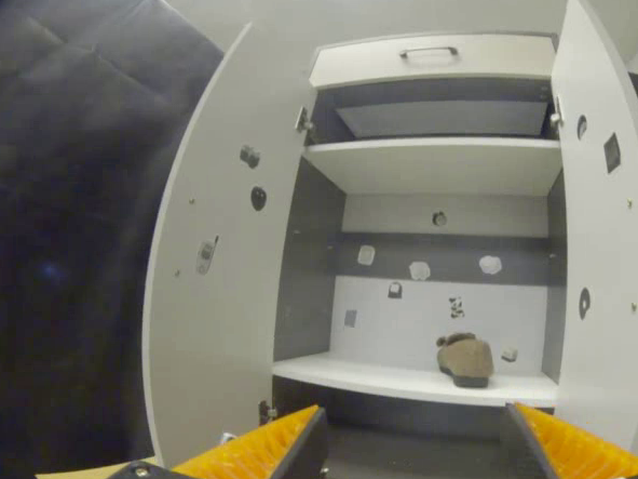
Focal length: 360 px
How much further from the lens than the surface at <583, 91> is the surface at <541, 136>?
~36.1cm

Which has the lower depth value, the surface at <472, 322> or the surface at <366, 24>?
the surface at <472, 322>

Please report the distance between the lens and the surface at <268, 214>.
~55.5cm

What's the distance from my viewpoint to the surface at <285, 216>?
~60.7cm

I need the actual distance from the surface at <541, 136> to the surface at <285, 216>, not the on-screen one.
~61.4cm

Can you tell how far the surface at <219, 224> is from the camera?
~45.1cm

